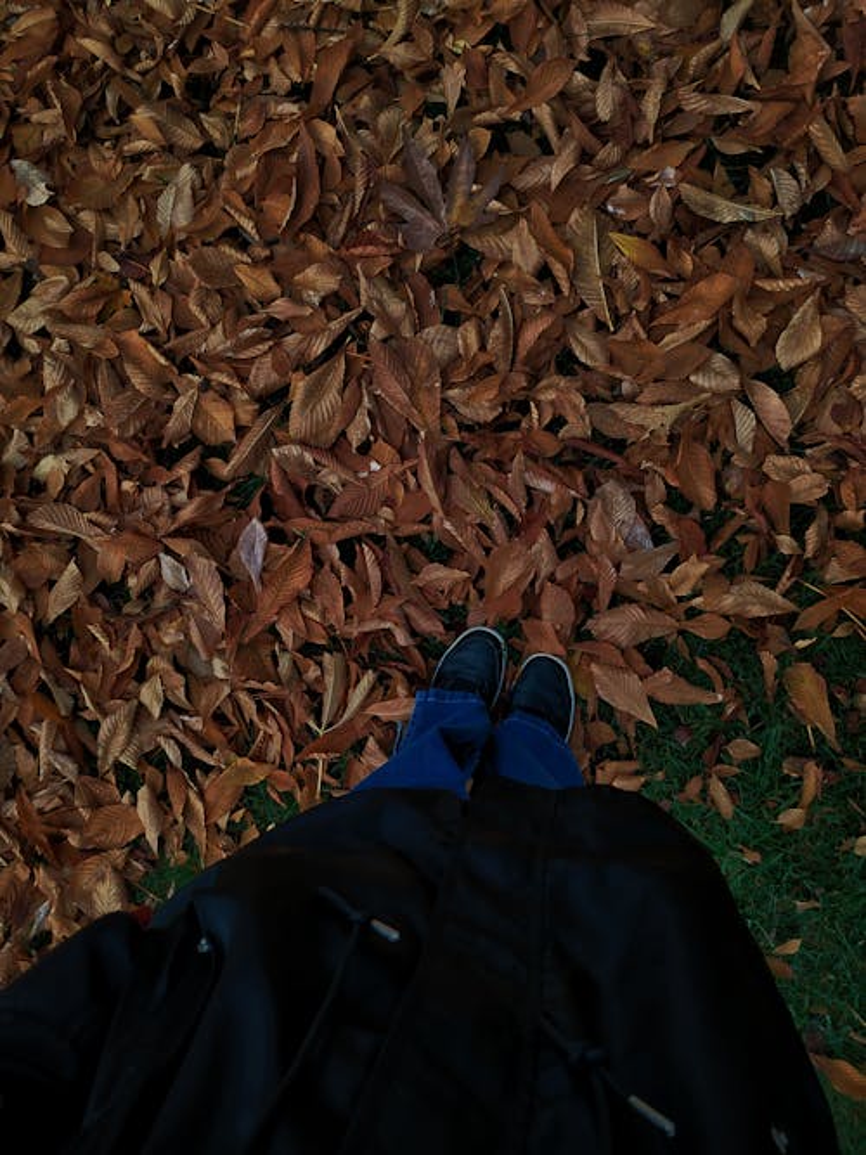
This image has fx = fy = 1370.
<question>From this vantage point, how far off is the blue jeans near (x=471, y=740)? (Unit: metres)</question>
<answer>1.811</answer>
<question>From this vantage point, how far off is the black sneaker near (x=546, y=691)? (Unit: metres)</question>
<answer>1.856</answer>
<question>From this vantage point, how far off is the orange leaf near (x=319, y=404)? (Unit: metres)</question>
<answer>1.893</answer>
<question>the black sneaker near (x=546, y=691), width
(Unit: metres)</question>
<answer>0.090</answer>
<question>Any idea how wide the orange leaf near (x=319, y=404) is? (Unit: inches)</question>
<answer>2.8</answer>
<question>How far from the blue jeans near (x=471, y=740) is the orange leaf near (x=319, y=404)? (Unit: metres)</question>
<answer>0.506</answer>
